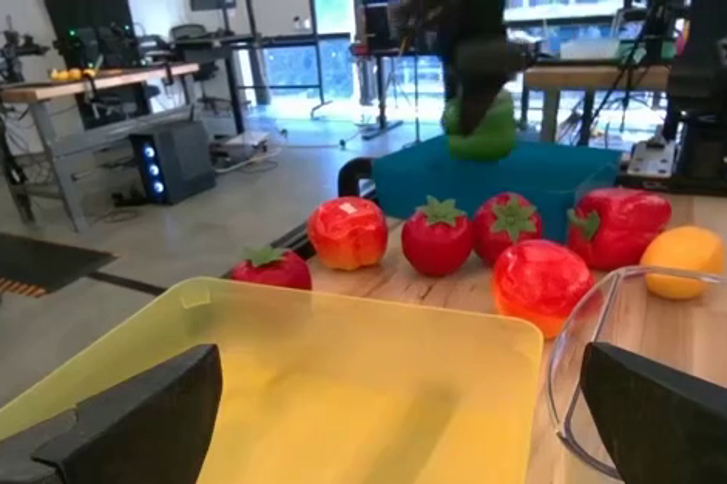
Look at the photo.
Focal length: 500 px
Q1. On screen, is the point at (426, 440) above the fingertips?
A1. No.

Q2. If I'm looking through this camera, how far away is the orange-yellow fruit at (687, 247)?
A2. Somewhere near 40.0 cm.

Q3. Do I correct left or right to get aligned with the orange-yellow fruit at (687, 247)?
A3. Pretty sure it's right.

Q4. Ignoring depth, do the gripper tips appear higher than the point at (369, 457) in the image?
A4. Yes.

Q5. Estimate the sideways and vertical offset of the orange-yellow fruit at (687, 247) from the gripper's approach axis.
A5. The gripper should go 25.7 cm to the right and 5.4 cm down.

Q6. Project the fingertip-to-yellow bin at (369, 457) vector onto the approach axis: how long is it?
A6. Around 14.5 cm to go.

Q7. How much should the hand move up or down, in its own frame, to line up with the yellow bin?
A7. Should be 14.2 cm down.

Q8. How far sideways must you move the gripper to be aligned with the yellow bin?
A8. Close to 0.2 cm to the left.

